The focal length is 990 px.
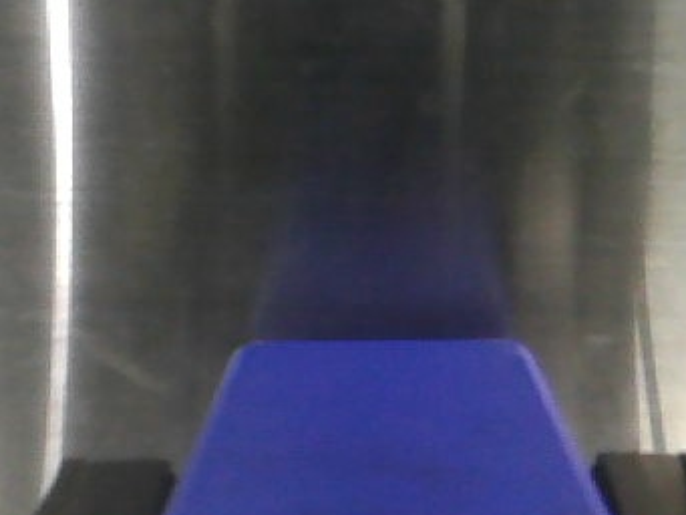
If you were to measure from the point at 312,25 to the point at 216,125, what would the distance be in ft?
0.072

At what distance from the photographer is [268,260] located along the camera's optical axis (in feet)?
0.533

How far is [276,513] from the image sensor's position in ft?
0.273

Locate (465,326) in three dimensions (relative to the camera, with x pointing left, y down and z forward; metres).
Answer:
(-0.020, 0.011, 0.163)

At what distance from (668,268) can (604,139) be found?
24 millimetres

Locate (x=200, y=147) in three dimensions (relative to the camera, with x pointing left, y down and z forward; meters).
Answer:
(0.023, -0.017, 0.159)

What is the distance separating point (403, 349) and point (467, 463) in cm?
4.4

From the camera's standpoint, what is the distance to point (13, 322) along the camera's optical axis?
16.6 centimetres

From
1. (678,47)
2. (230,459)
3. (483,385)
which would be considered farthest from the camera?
(678,47)

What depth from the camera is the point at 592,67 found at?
15.4cm

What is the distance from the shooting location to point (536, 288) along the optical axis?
16.2cm

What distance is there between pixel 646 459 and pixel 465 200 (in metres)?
0.065

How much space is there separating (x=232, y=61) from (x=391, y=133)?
0.027m

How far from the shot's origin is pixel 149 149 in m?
0.159

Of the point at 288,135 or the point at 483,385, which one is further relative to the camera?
the point at 288,135

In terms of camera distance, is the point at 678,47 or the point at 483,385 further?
the point at 678,47

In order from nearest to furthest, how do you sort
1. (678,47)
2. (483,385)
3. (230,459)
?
(230,459)
(483,385)
(678,47)

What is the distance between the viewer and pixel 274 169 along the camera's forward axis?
0.524 feet

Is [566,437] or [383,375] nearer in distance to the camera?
[566,437]

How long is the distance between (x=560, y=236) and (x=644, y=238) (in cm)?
1.4

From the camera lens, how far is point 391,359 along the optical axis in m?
0.129

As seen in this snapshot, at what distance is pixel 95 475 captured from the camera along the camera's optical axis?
0.319ft

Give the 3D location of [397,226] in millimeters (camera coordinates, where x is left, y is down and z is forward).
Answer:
(-9, -5, 161)
